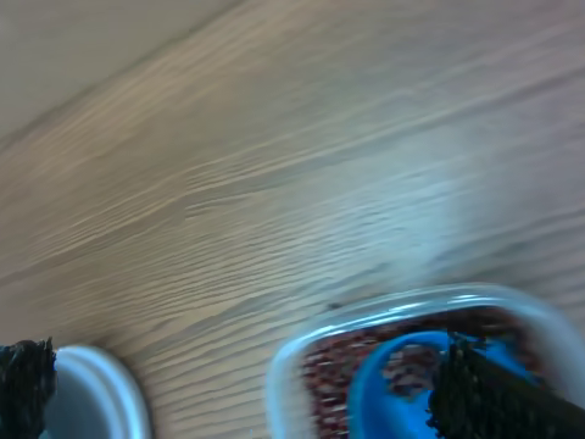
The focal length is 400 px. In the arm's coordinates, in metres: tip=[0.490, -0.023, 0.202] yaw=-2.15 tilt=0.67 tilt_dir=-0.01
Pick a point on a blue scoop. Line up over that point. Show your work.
Blue scoop: at (389, 416)
Going straight down, the gripper lands at: (346, 309)
Error right in the picture ≈ 0.020 m
Error up in the picture ≈ -0.060 m
Picture right, in the arm's axes = (cos(yaw), sin(yaw)) = (cos(-2.15), sin(-2.15)) = (-0.547, -0.837)
Picture up, in the arm's axes = (-sin(yaw), cos(yaw)) = (0.837, -0.547)
Move = error right × picture right + error up × picture up = 0.020 × (-0.547, -0.837) + (-0.060) × (0.837, -0.547) = (-0.061, 0.016) m
New position = tip + move = (0.490, -0.023) + (-0.061, 0.016) = (0.429, -0.007) m
Distance to move = √((-0.061)² + 0.016²) = 0.063 m
Already lined up (within 0.02 m)? 0.063 ≥ 0.02, so no
